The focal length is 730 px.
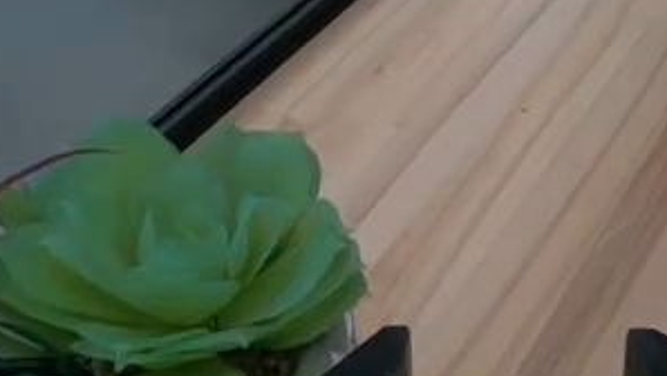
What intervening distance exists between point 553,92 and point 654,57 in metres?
0.073

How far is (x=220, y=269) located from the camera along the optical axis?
0.182 m

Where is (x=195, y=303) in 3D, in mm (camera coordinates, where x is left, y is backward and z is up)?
(31, -176, -27)

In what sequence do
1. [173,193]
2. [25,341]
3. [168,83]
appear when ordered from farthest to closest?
[168,83], [173,193], [25,341]

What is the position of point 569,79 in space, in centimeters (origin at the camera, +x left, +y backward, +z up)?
(-14.8, -44.1, 6.8)

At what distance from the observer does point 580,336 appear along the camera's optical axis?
312mm

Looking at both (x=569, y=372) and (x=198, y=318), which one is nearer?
(x=198, y=318)

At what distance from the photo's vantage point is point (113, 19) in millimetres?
2476

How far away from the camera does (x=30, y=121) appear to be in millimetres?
2151

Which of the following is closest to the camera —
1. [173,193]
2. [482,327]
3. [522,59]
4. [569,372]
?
[173,193]

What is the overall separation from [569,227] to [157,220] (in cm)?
23.5

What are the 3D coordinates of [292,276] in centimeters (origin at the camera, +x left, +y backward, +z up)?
(0.9, -17.9, -2.2)

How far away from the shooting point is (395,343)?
99 millimetres

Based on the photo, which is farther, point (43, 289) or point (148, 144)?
point (148, 144)

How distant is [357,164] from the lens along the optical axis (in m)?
0.424

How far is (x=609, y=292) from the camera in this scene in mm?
325

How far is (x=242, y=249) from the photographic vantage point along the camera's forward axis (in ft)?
0.612

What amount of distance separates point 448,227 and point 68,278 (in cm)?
23.2

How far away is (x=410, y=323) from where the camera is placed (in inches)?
13.30

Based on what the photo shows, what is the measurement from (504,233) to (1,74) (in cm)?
227.0

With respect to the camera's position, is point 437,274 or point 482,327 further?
point 437,274

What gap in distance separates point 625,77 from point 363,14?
0.642 ft

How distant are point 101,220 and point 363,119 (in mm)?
281
